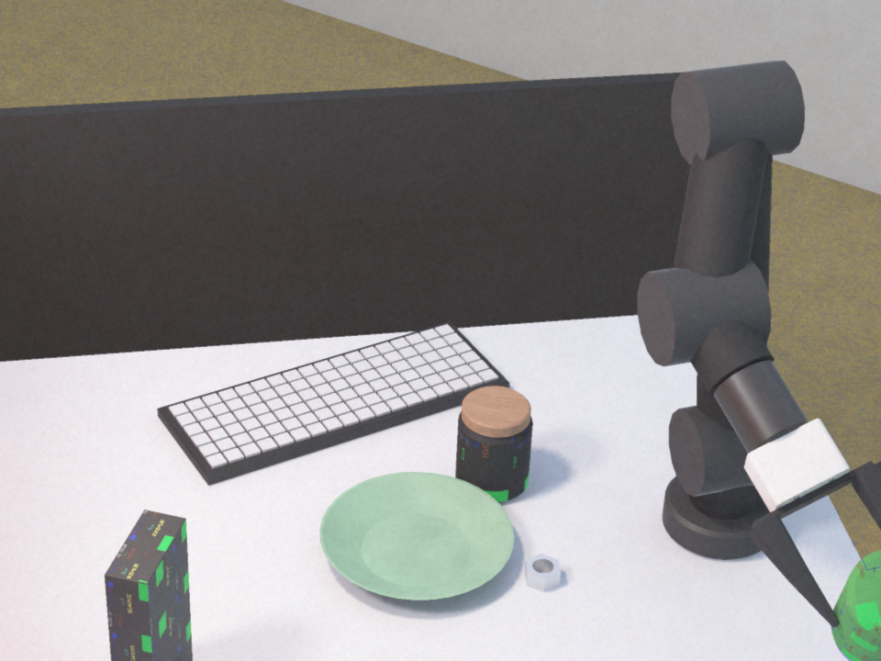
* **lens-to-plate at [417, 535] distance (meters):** 2.00
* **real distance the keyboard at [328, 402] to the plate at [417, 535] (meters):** 0.22
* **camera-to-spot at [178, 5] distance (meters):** 4.93
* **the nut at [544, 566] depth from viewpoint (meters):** 1.97
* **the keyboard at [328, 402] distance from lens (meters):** 2.15
